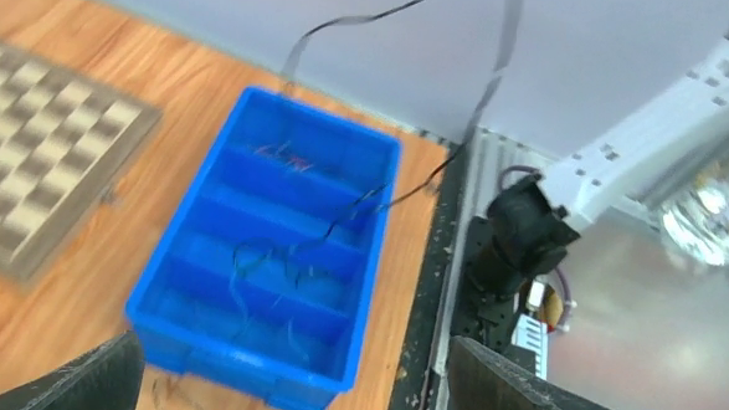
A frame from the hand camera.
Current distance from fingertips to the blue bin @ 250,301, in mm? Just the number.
381

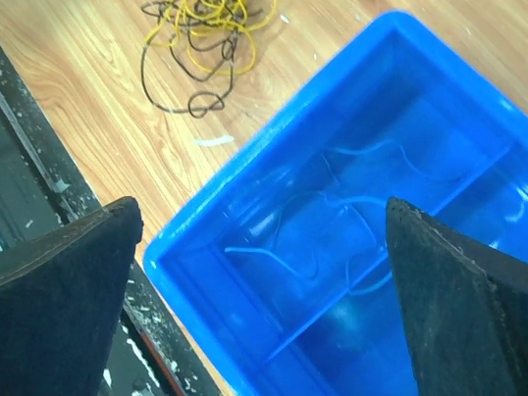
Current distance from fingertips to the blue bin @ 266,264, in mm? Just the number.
163

